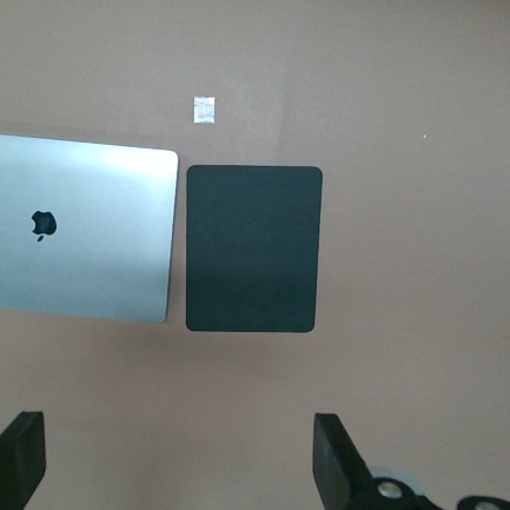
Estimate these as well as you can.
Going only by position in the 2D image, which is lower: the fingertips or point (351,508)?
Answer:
Point (351,508) is lower in the 2D image.
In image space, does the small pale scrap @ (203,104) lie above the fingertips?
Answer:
Yes.
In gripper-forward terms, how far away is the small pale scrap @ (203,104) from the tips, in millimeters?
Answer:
It's 390 millimeters.
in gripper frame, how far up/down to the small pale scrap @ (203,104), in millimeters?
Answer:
Move the gripper 201 millimeters up.
